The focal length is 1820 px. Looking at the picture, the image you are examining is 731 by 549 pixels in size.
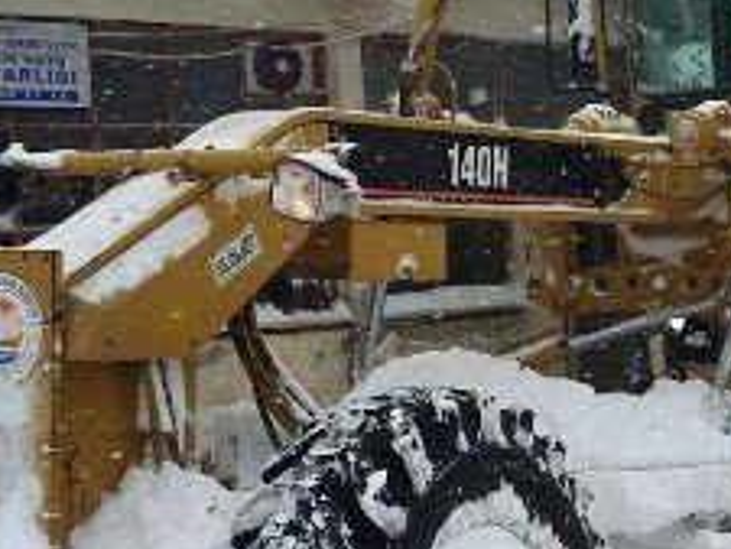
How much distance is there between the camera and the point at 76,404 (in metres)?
4.19

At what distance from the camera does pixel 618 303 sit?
637cm

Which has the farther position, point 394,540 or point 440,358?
point 440,358

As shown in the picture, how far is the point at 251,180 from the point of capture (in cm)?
437

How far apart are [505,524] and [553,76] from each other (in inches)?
154

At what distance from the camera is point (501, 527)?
408cm

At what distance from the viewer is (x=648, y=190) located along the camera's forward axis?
6045 mm

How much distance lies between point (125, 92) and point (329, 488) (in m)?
10.1

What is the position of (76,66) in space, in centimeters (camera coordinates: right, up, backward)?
(-203, 147, -1321)

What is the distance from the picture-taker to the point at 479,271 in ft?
18.6

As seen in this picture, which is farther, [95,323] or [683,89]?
[683,89]

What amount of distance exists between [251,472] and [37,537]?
2.74 ft

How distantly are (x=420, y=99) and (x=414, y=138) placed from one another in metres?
1.51

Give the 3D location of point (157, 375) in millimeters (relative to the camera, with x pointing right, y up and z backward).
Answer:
(-486, -238, -4363)

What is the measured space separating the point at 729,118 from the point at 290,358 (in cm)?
189

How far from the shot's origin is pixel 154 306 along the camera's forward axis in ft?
13.9

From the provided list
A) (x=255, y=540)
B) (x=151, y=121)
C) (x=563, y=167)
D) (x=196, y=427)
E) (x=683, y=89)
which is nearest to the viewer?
(x=255, y=540)

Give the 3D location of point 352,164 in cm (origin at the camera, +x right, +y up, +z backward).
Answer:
(-3, 28, -458)

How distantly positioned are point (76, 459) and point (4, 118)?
901cm

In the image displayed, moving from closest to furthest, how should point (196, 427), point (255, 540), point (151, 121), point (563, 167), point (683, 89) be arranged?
point (255, 540) < point (196, 427) < point (563, 167) < point (683, 89) < point (151, 121)

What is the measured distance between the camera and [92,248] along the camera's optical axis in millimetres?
4295

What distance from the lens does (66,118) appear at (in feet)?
43.4

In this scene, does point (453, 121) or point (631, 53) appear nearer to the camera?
point (453, 121)
